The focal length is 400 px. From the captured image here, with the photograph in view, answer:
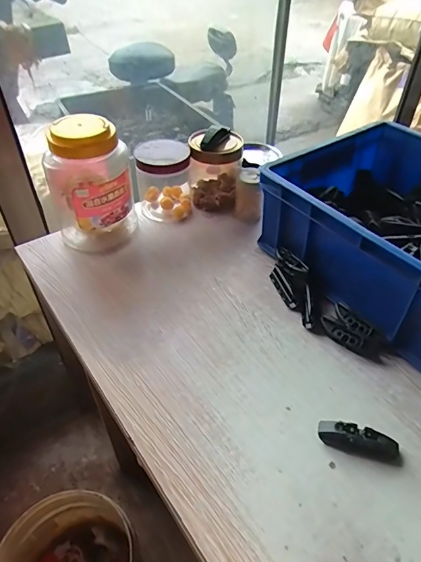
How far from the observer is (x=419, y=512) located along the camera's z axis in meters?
0.344

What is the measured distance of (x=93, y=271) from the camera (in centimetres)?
56.9

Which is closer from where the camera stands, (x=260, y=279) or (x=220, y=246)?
(x=260, y=279)

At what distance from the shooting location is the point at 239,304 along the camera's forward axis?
0.516 meters

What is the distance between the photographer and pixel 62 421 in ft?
3.874

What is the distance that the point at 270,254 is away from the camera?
1.945 feet

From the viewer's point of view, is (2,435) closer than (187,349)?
No

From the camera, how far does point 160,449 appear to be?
37.9 cm

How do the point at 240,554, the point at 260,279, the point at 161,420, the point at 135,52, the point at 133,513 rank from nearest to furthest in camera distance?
the point at 240,554
the point at 161,420
the point at 260,279
the point at 133,513
the point at 135,52

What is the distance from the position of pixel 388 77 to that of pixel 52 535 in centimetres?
205.6

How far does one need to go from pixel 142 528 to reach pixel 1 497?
37.4cm

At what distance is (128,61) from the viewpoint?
1758 mm

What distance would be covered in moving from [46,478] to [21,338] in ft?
1.285

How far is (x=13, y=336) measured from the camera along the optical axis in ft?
3.785

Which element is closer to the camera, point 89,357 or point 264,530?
point 264,530

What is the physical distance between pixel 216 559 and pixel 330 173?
50.3 centimetres

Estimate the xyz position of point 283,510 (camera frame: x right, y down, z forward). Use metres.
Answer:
(0.063, 0.197, 0.345)

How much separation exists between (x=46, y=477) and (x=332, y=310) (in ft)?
3.128

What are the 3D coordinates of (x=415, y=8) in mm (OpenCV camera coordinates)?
(873, -1157, 1703)

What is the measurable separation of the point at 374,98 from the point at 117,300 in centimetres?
179.0

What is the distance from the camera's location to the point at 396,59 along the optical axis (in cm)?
176.6

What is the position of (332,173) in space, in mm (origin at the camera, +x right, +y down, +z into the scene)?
(183, -161, 601)

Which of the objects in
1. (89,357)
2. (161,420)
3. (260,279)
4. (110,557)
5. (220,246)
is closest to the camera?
(161,420)
